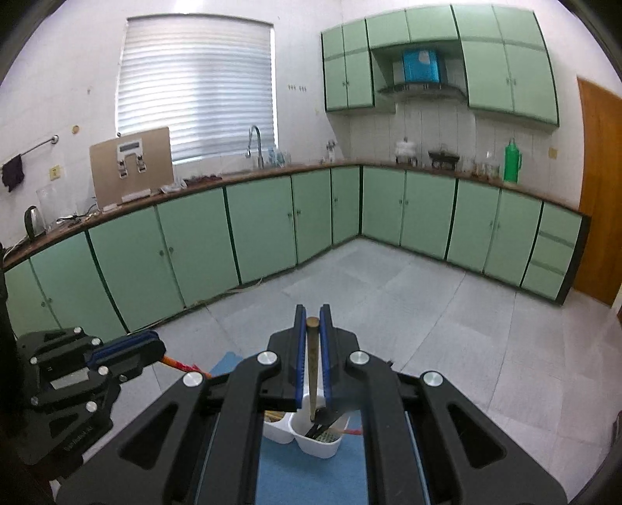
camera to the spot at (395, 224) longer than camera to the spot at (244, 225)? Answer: Yes.
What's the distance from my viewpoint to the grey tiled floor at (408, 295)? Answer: 1.5 m.
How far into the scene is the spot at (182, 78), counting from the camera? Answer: 1.3 m.
